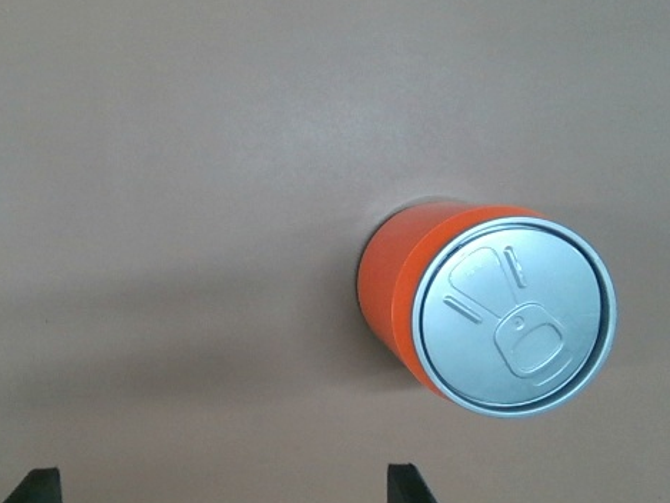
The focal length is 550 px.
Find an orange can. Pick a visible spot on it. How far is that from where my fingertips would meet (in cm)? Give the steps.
Where the fingertips would meet: at (225, 473), depth ≈ 16.4 cm
Orange can: at (492, 299), depth ≈ 43.5 cm
Ahead = object depth − fingertip depth = 43.5 − 16.4 = 27.1 cm
Right of the fingertips ≈ 19.2 cm
Down from the fingertips ≈ -3.8 cm
Distance = √(ahead² + right² + down²) = √(27.1² + 19.2² + (-3.8)²) = 33.4 cm
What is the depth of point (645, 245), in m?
0.628
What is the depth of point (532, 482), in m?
0.673
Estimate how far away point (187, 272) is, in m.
0.639
